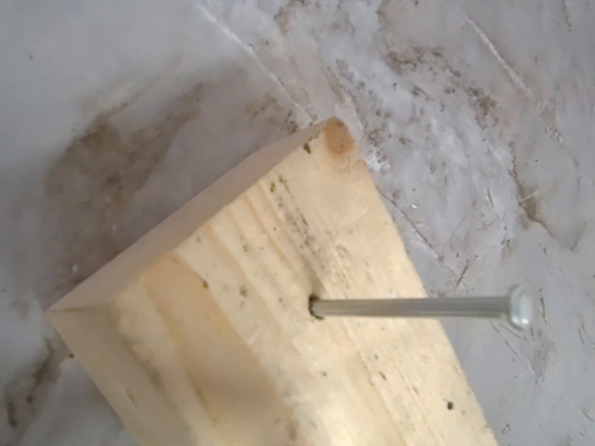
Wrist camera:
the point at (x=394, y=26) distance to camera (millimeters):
220
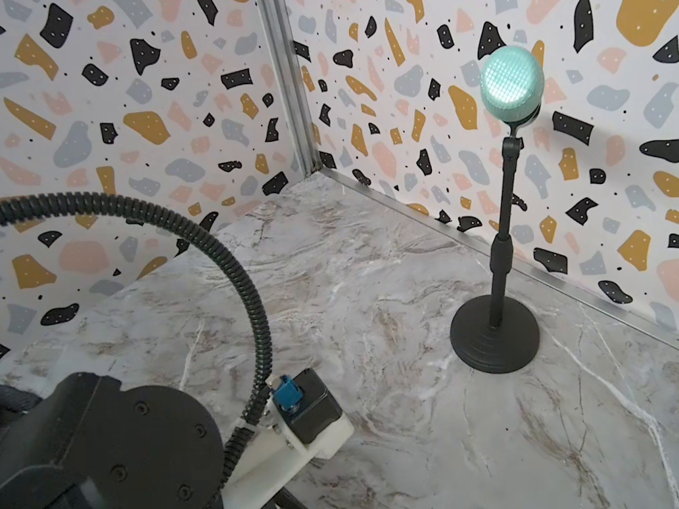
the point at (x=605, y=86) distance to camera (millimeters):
453
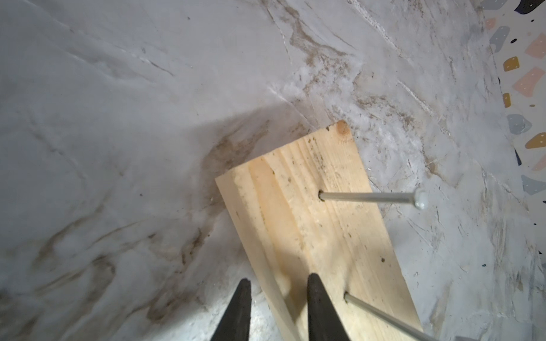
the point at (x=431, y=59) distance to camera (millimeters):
254
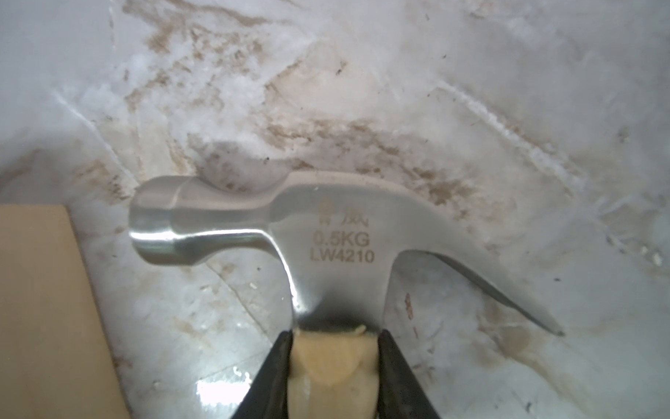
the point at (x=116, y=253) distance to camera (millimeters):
100
